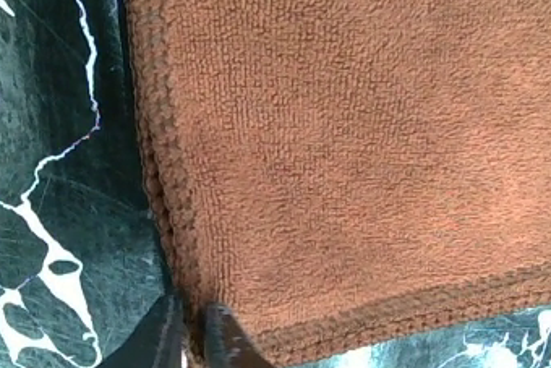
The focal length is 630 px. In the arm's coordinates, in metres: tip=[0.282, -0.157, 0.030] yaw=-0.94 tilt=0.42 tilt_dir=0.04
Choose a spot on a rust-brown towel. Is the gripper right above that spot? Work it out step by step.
Rust-brown towel: at (428, 60)
Spot straight below the gripper: (187, 302)
Error right in the picture: about 0.059 m
Error up in the picture: about 0.054 m
Picture right, in the arm's axes = (cos(yaw), sin(yaw)) = (cos(-0.94), sin(-0.94)) = (0.590, -0.808)
Picture up, in the arm's axes = (-sin(yaw), cos(yaw)) = (0.808, 0.590)
Move = error right * picture right + error up * picture up = 0.059 * (0.590, -0.808) + 0.054 * (0.808, 0.590) = (0.078, -0.016) m
Target = tip + move = (0.282, -0.157) + (0.078, -0.016) = (0.360, -0.173) m
Distance to move = sqrt(0.078^2 + (-0.016)^2) = 0.080 m
Lined up (within 0.02 m)? 0.080 >= 0.02, so no
